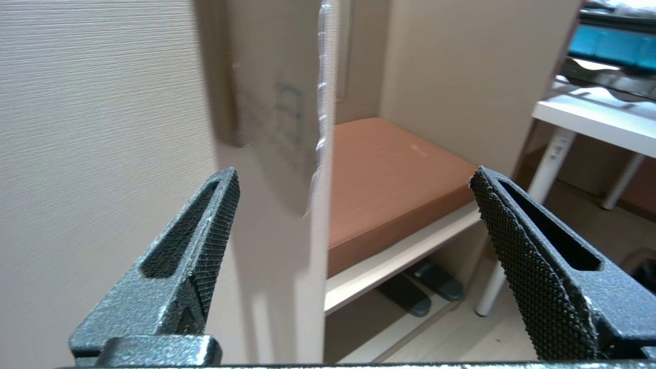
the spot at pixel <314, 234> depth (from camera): 0.334 metres
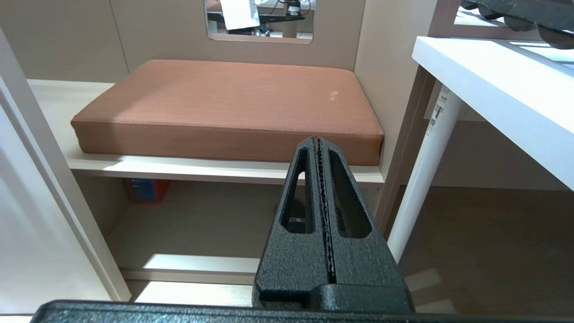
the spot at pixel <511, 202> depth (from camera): 1.173 metres
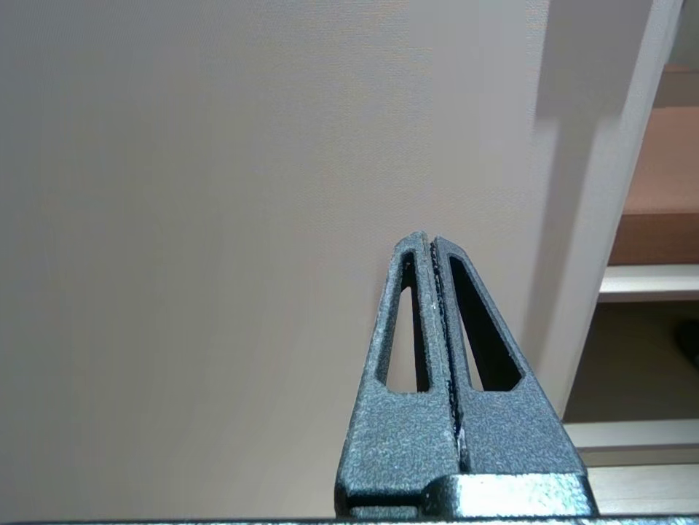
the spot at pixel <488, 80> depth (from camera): 0.376 metres
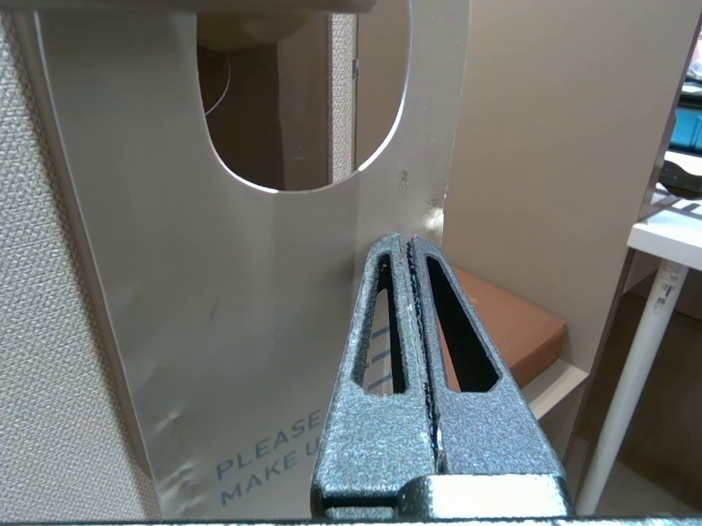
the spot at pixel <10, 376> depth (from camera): 0.125 metres
